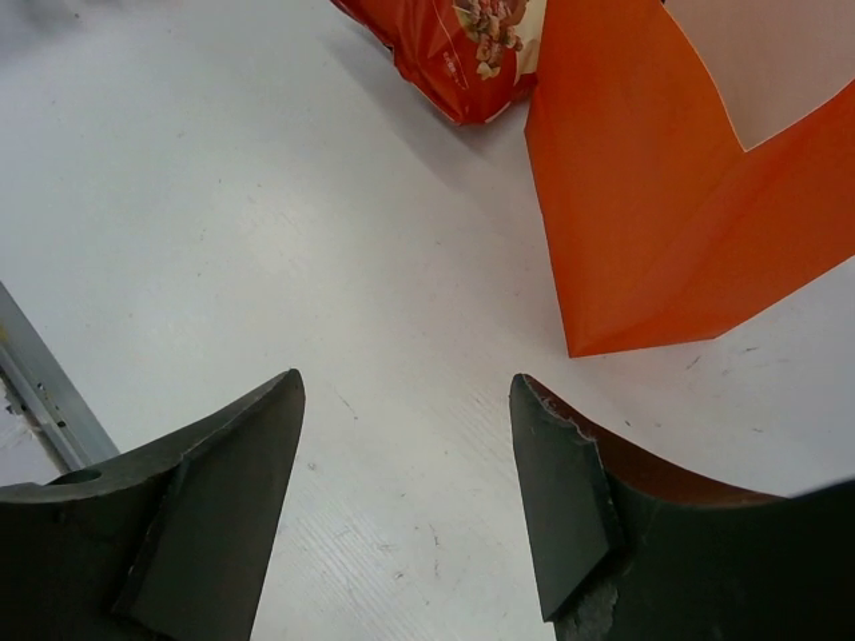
[INFO] TCP lateral offset to the chip bag near (468,52): right 3.4 cm
[INFO] forward reach from fingertips to the chip bag near (468,52): 32.6 cm
